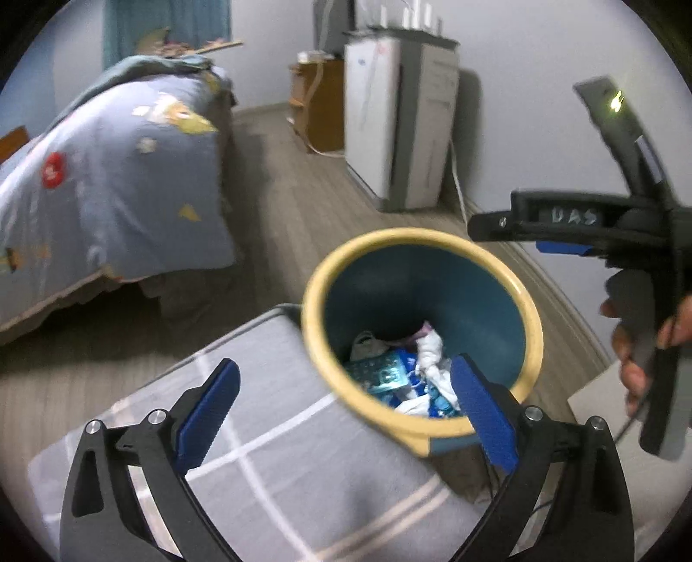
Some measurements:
Tell me which of point (307, 155) and point (440, 174) sits nearer to the lens.
[A] point (307, 155) [B] point (440, 174)
B
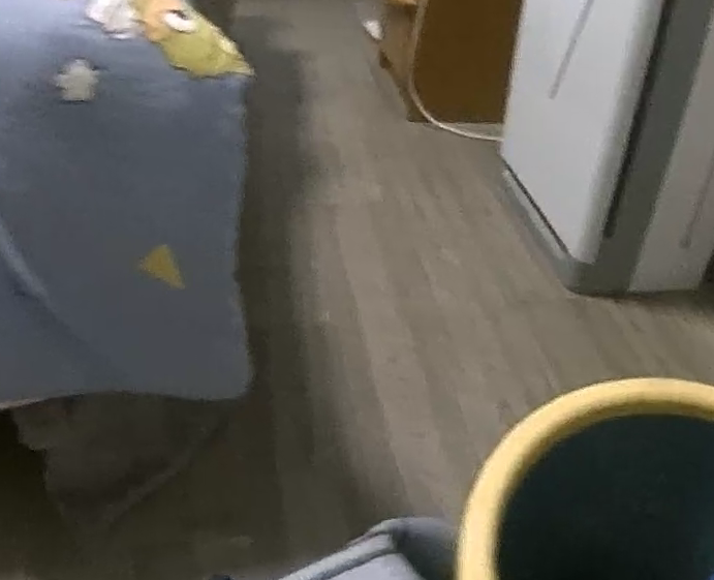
Tell me which of point (51, 526) and point (302, 217) sits nearer to the lens.
[A] point (51, 526) [B] point (302, 217)
A
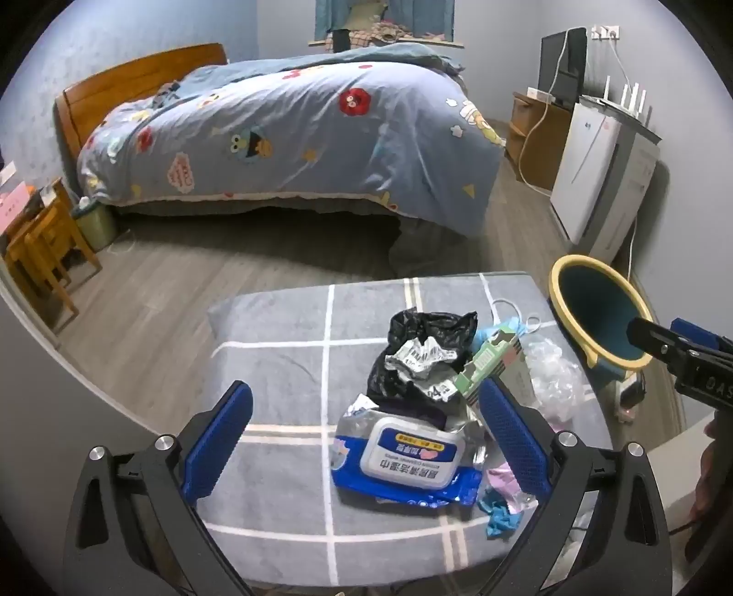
Tell me which of point (473, 416) and point (303, 191) sits nearer to the lens.
[A] point (473, 416) [B] point (303, 191)
A
